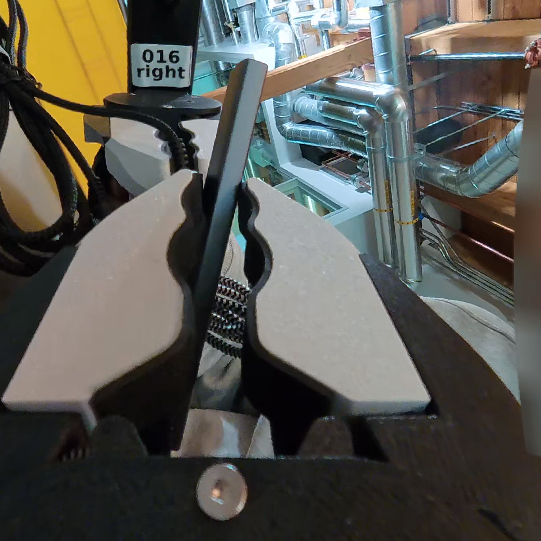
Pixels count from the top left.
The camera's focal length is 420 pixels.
[request] Figure out the depth difference between the point at (45, 86) and the closer point at (98, 328)
Measure in cm. No need to be exact.
[reply] 28
[request] Find the depth of the point at (116, 336). Measure in cm. No need to be exact.
[reply] 7
[request] what is distance of the point at (302, 297) to the camera
Measure in cm. No need to be exact.
[reply] 8
[request] What is the true 3D distance from the point at (64, 37) to the point at (99, 400) in cm? No need to be exact.
[reply] 39
[request] Guess how far the point at (64, 37) is from the lens. Measure in cm. No need to be exact.
[reply] 33
